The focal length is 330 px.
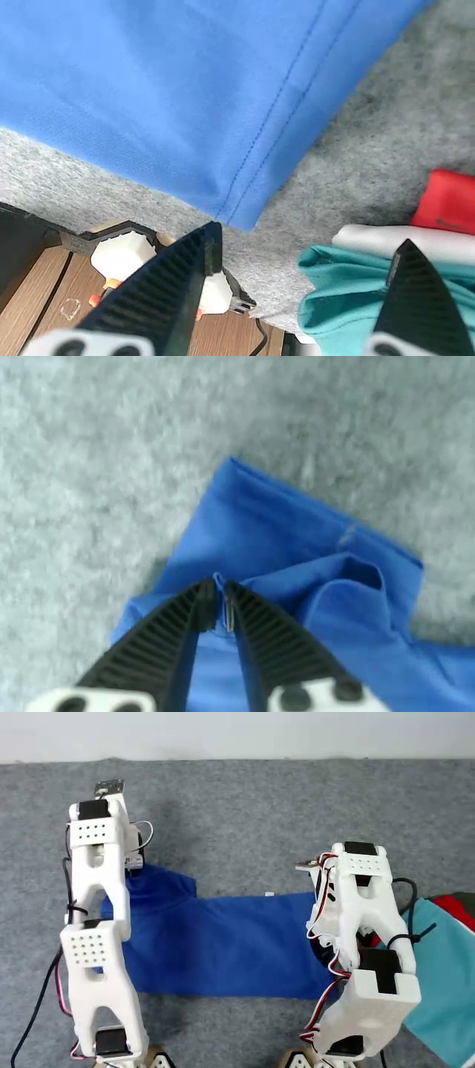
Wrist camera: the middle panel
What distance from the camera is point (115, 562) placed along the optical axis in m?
0.155

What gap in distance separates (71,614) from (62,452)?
0.257 feet

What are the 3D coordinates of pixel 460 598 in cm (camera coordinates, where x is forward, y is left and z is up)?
(16.9, -11.3, -3.2)

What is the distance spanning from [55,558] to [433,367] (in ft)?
0.581

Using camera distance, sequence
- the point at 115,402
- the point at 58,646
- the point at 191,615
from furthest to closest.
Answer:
the point at 58,646 > the point at 115,402 > the point at 191,615

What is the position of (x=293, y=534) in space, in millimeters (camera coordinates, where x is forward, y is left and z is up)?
(147, -25, 0)

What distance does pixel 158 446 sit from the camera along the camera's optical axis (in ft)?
0.448

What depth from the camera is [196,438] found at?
5.36 inches

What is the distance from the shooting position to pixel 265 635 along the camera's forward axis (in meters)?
0.097

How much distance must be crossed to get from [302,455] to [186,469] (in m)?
0.049

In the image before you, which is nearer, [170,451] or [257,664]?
[257,664]

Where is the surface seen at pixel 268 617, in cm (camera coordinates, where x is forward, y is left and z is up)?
(10.5, -1.0, -2.6)

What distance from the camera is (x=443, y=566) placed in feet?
0.532

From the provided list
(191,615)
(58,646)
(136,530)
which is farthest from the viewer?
(58,646)

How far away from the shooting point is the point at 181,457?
0.139m

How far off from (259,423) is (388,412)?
5.2 centimetres

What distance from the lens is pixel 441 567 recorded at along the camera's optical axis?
0.162 meters

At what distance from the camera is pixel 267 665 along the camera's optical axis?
0.087 m

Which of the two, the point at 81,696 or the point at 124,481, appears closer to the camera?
the point at 81,696

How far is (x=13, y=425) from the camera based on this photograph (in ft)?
0.432

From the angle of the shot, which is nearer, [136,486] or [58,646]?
[136,486]

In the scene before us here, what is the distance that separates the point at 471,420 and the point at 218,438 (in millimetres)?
104

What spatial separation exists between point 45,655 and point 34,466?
10.0 cm
